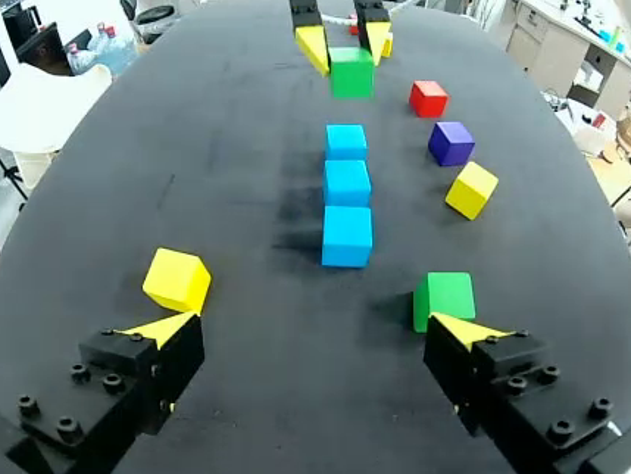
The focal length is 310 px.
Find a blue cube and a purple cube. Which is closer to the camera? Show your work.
Blue cube: pixel (349, 233), depth ≈ 19.5 cm
Purple cube: pixel (450, 142), depth ≈ 25.2 cm
Compare the depths: 19.5 < 25.2
Answer: blue cube
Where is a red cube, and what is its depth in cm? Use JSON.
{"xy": [427, 97], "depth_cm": 30.4}
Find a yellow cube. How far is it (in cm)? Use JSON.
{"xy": [472, 186], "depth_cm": 22.1}
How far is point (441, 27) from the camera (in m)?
0.536
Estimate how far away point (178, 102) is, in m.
0.332
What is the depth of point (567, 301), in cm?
18.7
